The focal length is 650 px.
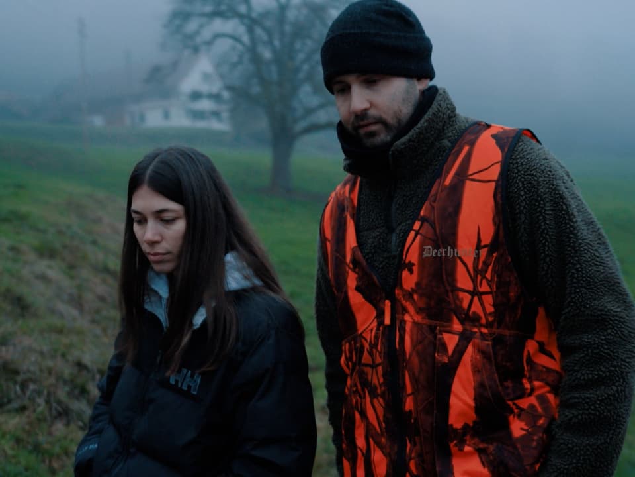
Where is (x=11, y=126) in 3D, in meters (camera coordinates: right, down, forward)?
(-16.46, -6.00, 34.88)

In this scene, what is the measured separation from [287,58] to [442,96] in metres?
22.7

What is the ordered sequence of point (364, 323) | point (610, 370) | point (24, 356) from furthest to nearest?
point (24, 356), point (364, 323), point (610, 370)

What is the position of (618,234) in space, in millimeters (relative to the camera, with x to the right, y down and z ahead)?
(8593, -123, 18484)

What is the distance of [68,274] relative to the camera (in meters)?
7.53

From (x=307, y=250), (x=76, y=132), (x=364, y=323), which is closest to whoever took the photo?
(x=364, y=323)

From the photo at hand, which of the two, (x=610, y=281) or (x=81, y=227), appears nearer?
(x=610, y=281)

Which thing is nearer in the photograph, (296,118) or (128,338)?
(128,338)

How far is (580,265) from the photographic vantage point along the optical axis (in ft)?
5.38

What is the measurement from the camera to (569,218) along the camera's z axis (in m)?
1.66

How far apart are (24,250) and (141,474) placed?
6229 millimetres

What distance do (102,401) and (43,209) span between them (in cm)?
948

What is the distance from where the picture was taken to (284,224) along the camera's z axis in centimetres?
1788

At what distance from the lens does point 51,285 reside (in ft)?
22.2

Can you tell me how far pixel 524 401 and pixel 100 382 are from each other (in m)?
1.72

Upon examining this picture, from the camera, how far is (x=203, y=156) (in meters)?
2.40

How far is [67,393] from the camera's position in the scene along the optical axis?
4.55 meters

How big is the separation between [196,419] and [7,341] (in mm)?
3327

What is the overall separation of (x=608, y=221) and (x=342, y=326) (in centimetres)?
2003

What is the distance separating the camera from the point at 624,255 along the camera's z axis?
15.3 m

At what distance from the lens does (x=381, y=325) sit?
1.95 m

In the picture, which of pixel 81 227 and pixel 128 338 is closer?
pixel 128 338

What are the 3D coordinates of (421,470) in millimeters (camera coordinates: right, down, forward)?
(296, 661, 1853)
